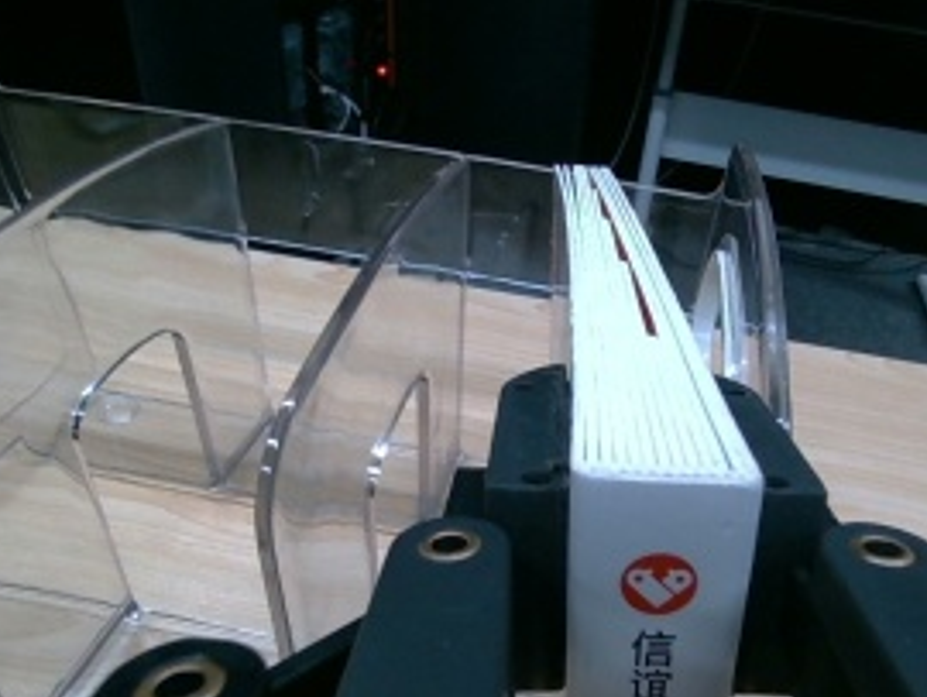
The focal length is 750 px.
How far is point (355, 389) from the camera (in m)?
0.158
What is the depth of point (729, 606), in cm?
7.5
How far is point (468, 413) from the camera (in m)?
0.324
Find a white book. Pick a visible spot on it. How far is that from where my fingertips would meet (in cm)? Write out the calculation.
Where the fingertips would meet: at (621, 451), depth ~ 11.2 cm
White book: at (667, 485), depth ~ 7.0 cm
Forward = object depth - fingertip depth = 7.0 - 11.2 = -4.2 cm
Right of the fingertips ~ 0.1 cm
Down from the fingertips ~ 0.1 cm
Total distance = sqrt(forward**2 + right**2 + down**2) = sqrt((-4.2)**2 + 0.1**2 + 0.1**2) = 4.2 cm
